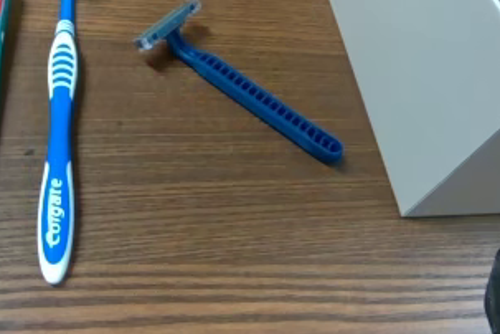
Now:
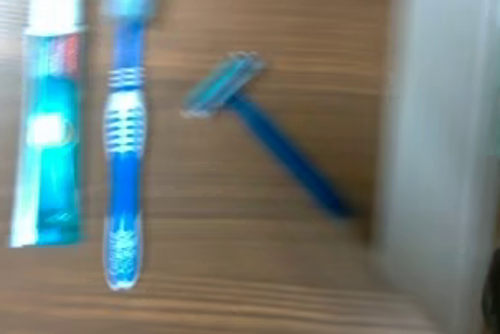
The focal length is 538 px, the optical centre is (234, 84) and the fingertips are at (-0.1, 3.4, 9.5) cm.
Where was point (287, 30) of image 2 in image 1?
[218, 6]
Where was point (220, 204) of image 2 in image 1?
[179, 163]
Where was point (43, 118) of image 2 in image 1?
out of view
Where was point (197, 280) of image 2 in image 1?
[164, 268]
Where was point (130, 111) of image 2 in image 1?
[63, 47]
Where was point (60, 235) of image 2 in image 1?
out of view
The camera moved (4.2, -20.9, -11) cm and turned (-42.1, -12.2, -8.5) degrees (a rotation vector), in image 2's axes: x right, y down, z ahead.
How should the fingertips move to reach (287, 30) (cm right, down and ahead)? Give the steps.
Same point in image 1: (218, 6)
Lens distortion: small
Without the rotation = (218, 6) rotated by (42.1, 12.2, 8.5) degrees = (426, -567)
Parallax in y = -567 - 30 = -597 px
Pixels from centre = -567 - 84 = -651 px
Depth = (focal length · move down - pixels from centre · move ahead) / parallax = (538 · (-20.9) - (-651) · (-11)) / (-597) = (-11244.2 - 7161) / (-597) = -18405.2 / (-597) = 30.8 cm
Right of the camera = (x - centre x) · depth / focal length = (287 - 234) · 30.8 / 538 = 3.0 cm
Down from the camera = (y - centre y) · depth / focal length = (30 - 84) · 30.8 / 538 = -3.1 cm
Offset = (right, down, depth) - fingertips = (3.0, -3.1, 30.8) - (-0.1, 3.4, 9.5) = (3.1, -6.5, 21.3) cm
If I closed now, would that point be between the fingertips? no
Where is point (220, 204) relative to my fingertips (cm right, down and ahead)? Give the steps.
Same point in image 1: (179, 163)
Lens distortion: small
Without the rotation = (179, 163) rotated by (42.1, 12.2, 8.5) degrees = (322, -277)
Parallax in y = -277 - 204 = -481 px
Pixels from centre = -277 - 84 = -361 px
Depth = (focal length · move down - pixels from centre · move ahead) / parallax = (538 · (-20.9) - (-361) · (-11)) / (-481) = (-11244.2 - 3971) / (-481) = -15215.2 / (-481) = 31.6 cm
Right of the camera = (x - centre x) · depth / focal length = (220 - 234) · 31.6 / 538 = -0.8 cm
Down from the camera = (y - centre y) · depth / focal length = (204 - 84) · 31.6 / 538 = 7.0 cm
Offset = (right, down, depth) - fingertips = (-0.8, 7.0, 31.6) - (-0.1, 3.4, 9.5) = (-0.7, 3.6, 22.1) cm
If I closed now, would that point be between the fingertips? no
